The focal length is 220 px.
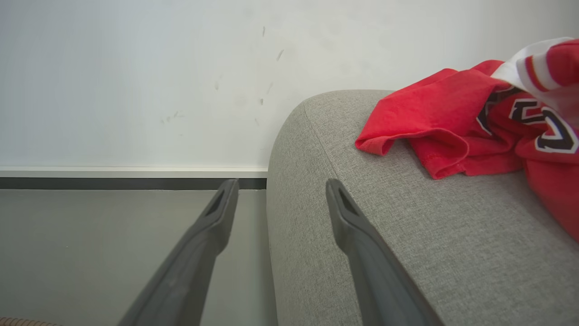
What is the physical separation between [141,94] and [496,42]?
2.403ft

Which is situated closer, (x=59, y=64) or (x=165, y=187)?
(x=59, y=64)

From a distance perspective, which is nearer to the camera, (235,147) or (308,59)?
(308,59)

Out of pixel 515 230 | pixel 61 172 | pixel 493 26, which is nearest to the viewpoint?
pixel 515 230

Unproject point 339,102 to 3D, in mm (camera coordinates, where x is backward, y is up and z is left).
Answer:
(-275, 98, -65)

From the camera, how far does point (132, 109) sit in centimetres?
43.5

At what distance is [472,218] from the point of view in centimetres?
13.1

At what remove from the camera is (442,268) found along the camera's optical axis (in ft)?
0.375

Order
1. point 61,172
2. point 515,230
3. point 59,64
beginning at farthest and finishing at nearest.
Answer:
point 61,172
point 59,64
point 515,230

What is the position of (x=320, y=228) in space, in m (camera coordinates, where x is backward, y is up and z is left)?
(-0.177, -0.039, -0.027)

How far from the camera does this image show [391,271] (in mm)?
60

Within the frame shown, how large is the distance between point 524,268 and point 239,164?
51.4cm

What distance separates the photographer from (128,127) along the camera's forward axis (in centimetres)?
45.6

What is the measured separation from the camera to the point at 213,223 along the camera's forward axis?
8.2 centimetres

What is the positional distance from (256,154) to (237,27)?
0.258 meters

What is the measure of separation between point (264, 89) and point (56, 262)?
0.527 meters

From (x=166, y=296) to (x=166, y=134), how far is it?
0.498 m

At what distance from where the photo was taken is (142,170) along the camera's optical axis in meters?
0.517

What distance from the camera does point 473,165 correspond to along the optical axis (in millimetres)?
159

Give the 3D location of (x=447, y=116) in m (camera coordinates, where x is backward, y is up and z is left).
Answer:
(-0.168, 0.050, -0.126)

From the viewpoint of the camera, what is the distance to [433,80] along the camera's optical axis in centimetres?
21.8

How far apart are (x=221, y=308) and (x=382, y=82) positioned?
21.33 inches

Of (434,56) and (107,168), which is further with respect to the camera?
(107,168)
